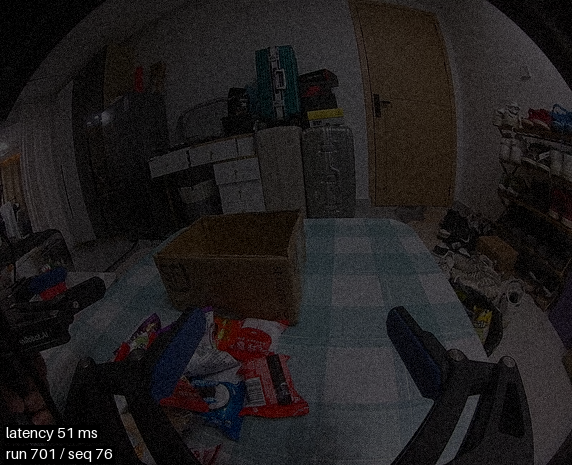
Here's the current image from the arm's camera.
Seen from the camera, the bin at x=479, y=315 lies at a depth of 47.7cm.
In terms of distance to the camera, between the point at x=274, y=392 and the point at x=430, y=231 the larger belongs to the point at x=430, y=231.
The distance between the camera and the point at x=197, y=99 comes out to 179.2cm.
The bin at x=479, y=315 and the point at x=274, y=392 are 66.1cm apart.
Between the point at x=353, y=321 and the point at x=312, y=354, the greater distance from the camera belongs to the point at x=353, y=321.
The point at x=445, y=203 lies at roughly 235.1cm from the camera.
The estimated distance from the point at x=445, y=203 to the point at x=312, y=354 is 294.4cm.
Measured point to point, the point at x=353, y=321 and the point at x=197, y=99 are 252.3cm apart.
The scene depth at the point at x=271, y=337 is 25.4cm.
